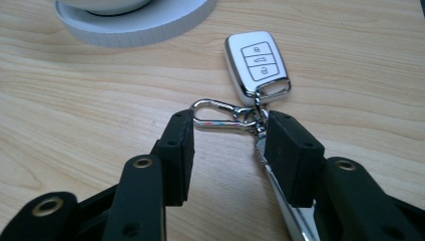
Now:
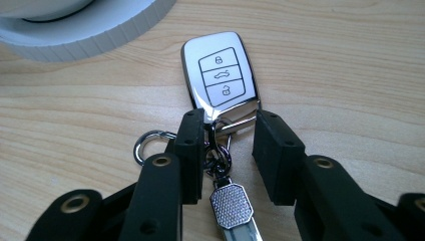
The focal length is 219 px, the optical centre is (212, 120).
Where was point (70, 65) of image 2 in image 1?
[128, 50]
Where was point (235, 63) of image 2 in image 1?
[269, 52]
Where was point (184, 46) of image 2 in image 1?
[228, 39]
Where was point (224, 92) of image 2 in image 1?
[262, 72]
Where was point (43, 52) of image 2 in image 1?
[108, 38]
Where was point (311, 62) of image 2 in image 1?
[326, 59]
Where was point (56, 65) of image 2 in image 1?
[116, 50]
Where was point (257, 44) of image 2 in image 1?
[282, 44]
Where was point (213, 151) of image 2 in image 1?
[255, 112]
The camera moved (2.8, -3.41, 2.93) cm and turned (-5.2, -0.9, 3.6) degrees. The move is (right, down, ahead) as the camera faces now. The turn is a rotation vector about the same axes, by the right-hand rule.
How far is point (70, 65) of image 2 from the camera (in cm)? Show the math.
Match in image 1: (128, 50)
Lens distortion: small
Without the rotation = (128, 50) rotated by (5.2, 0.9, -3.6) degrees = (124, 33)
Shift in x = 124 - 70 = 54 px
Pixels from centre = 124 - 212 = -88 px
Depth = (focal length * move right - pixels from centre * move ahead) / shift = (219 * 2.8 - (-88) * 2.93) / 54 = (613.2 - (-257.84)) / 54 = 871.04 / 54 = 16.1 cm
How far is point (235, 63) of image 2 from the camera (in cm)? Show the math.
Match in image 1: (269, 52)
Lens distortion: small
Without the rotation = (269, 52) rotated by (5.2, 0.9, -3.6) degrees = (270, 25)
Shift in y = 25 - 63 = -38 px
Pixels from centre = 25 - 120 = -95 px
Depth = (focal length * move down - pixels from centre * move ahead) / shift = (219 * (-3.41) - (-95) * 2.93) / (-38) = (-746.79 - (-278.35)) / (-38) = -468.44 / (-38) = 12.3 cm
